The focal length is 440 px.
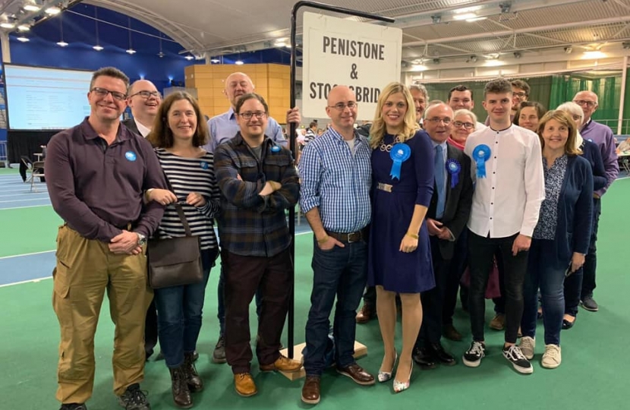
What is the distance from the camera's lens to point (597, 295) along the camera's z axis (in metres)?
3.99

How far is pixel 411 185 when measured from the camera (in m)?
2.33

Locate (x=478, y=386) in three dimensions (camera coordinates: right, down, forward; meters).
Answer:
(0.94, 1.05, 2.56)

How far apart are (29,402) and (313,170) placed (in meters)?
1.95

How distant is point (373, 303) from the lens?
3.54 metres

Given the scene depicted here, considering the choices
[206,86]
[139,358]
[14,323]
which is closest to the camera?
[139,358]

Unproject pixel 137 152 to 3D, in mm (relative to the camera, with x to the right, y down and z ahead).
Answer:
(-867, -253, 2156)

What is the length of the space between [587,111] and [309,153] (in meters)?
2.90

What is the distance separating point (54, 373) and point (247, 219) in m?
1.55

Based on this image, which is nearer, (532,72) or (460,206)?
(460,206)

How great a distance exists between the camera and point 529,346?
9.50 feet

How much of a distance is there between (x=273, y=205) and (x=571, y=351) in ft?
7.50

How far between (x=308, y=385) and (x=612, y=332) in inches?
93.7

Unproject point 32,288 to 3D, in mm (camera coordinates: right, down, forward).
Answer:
(-2584, 760, 4047)

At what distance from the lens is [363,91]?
2.81m

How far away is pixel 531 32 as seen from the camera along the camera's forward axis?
558 inches

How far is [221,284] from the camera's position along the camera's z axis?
2.89m

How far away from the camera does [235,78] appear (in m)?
3.00

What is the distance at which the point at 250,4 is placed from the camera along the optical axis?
44.4 ft

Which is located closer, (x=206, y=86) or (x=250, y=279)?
(x=250, y=279)

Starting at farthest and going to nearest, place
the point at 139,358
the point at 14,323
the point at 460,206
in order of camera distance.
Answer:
the point at 14,323, the point at 460,206, the point at 139,358

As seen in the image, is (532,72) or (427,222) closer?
(427,222)

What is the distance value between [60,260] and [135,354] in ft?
2.00
